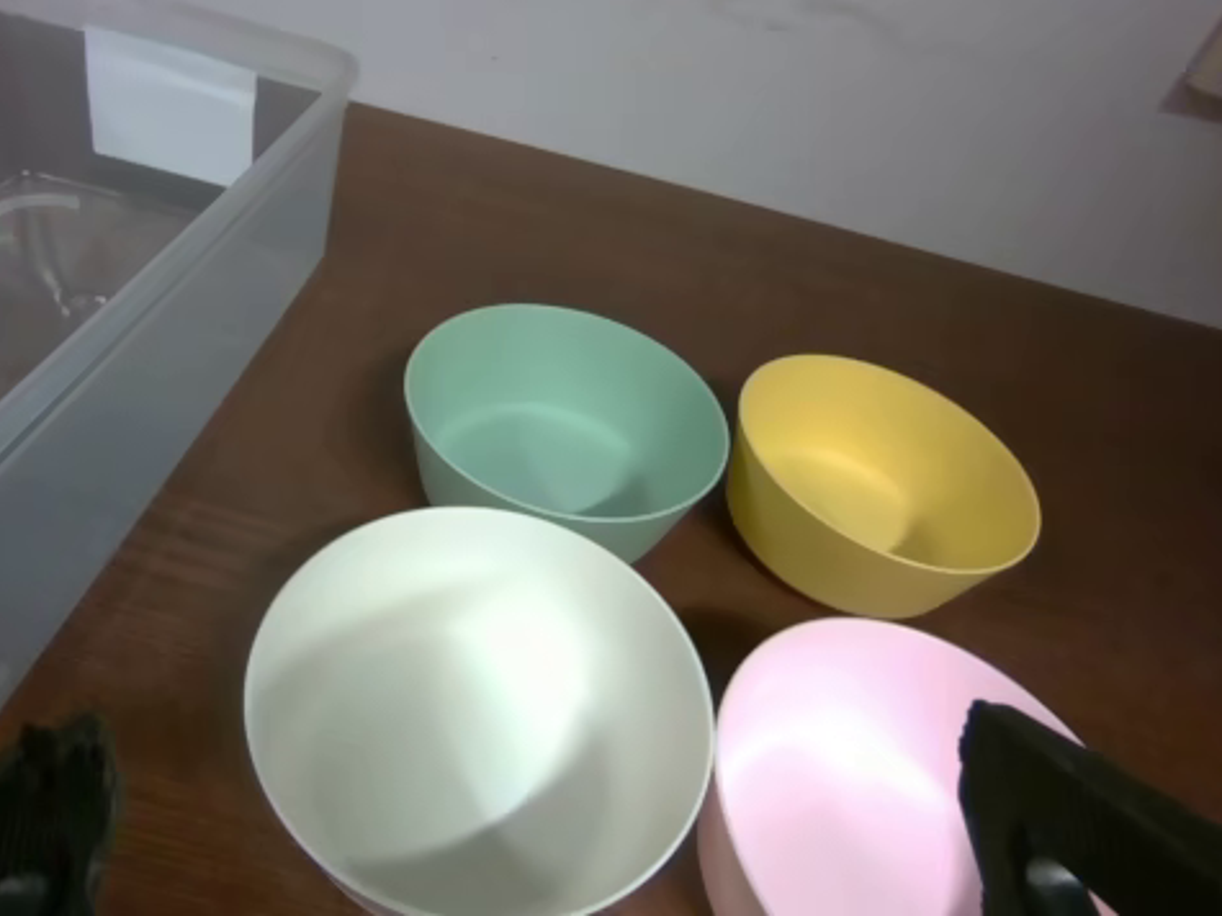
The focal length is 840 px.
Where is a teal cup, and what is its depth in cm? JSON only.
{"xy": [569, 425], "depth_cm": 36.4}
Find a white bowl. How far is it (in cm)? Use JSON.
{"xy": [479, 706], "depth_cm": 25.8}
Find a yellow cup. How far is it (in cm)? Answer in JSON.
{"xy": [883, 508], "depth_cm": 37.0}
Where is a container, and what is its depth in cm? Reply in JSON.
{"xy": [21, 168], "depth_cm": 41.7}
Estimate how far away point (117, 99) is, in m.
0.391
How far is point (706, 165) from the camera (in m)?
0.578
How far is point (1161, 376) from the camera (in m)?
0.526
